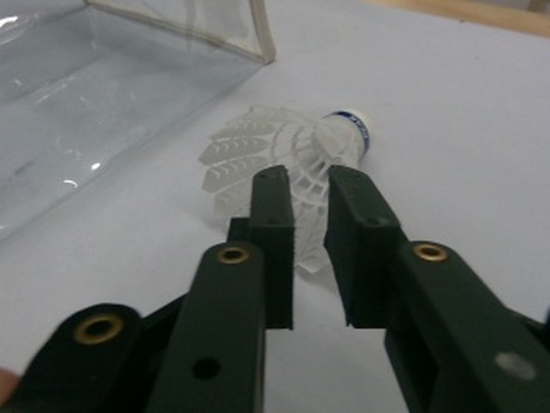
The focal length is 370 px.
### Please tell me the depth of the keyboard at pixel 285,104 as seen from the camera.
Keyboard not visible.

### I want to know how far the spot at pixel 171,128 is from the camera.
0.207 m.

